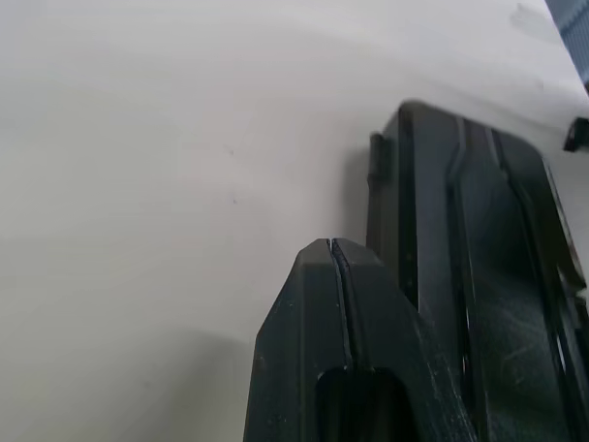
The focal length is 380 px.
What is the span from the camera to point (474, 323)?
11.8cm

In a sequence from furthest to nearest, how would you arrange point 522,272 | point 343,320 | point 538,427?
point 522,272, point 538,427, point 343,320

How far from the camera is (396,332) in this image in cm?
6.1

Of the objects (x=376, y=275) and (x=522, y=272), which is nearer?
(x=376, y=275)

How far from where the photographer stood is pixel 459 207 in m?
0.146

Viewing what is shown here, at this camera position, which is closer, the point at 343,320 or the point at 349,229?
the point at 343,320

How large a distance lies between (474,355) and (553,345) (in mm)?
31

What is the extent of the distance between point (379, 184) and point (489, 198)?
4.5cm

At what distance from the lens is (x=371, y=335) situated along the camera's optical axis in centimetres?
6.0

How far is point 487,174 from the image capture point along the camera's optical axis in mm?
163

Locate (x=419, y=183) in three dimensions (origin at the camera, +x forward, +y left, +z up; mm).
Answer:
(147, -48, 14)

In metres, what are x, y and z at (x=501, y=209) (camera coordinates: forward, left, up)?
(0.153, -0.083, 0.005)

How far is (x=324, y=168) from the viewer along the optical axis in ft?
0.573

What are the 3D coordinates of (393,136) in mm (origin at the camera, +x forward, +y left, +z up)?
(165, -43, 37)

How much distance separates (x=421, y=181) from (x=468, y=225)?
0.024 meters

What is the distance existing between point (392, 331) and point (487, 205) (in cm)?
11.2

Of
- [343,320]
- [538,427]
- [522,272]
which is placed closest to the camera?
[343,320]

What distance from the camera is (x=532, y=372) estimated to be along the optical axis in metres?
0.113

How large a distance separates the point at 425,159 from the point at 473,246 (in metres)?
0.041

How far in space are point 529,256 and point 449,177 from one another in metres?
0.042

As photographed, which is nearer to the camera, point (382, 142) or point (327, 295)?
point (327, 295)

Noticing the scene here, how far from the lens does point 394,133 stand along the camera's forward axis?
16.5cm

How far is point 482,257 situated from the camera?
0.135 metres
